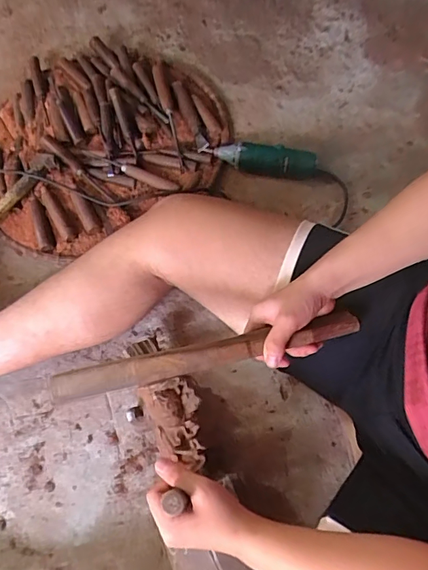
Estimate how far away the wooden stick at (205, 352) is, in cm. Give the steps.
Edge pixels: (50, 391), (358, 323)
Physical size across the line of sight ≈ 35.3 cm
Apparent size = √((358 − 50)² + (391 − 323)²) = 315 px
Focal length ≈ 450 px
Depth = focal length × physical size / apparent size = 450 × 35.3 / 315 = 50.4 cm
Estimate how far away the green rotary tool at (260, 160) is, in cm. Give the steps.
Edge pixels: (203, 150), (317, 162)
Physical size across the line of sight ≈ 21.9 cm
Apparent size = √((317 − 203)² + (162 − 150)²) = 115 px
Depth = focal length × physical size / apparent size = 450 × 21.9 / 115 = 85.7 cm
